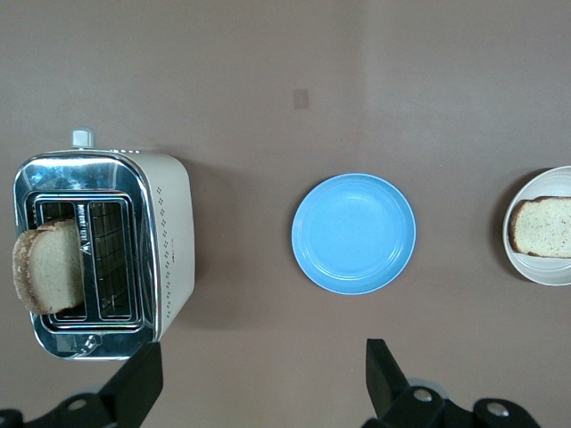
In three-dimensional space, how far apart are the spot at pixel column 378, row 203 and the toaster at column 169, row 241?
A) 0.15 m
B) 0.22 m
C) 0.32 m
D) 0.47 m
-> C) 0.32 m
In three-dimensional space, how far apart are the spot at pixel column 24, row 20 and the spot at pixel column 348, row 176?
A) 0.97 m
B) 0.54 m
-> B) 0.54 m
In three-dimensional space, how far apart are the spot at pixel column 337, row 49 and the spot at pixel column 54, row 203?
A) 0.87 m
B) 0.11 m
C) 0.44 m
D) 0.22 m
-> C) 0.44 m
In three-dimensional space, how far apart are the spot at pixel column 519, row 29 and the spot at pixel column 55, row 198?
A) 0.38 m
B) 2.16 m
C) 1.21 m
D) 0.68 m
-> D) 0.68 m
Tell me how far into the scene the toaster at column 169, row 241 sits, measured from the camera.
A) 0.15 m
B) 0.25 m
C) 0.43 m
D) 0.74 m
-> C) 0.43 m
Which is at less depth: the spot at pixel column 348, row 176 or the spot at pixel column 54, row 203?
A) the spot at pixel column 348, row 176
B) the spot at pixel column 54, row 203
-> B) the spot at pixel column 54, row 203
